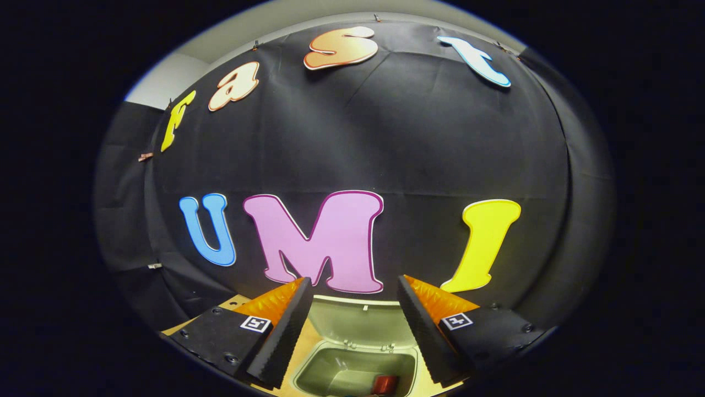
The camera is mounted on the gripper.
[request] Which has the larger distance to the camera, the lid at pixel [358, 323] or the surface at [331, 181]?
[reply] surface at [331, 181]
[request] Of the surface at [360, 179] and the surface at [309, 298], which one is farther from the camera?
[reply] surface at [360, 179]
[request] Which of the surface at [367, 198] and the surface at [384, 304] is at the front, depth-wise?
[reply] surface at [384, 304]
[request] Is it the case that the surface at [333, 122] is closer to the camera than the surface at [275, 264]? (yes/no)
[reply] Yes.
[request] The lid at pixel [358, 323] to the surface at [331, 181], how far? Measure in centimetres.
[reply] 28.8
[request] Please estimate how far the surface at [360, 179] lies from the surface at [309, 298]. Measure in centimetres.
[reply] 25.6
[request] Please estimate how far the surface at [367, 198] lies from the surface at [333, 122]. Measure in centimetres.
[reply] 18.8
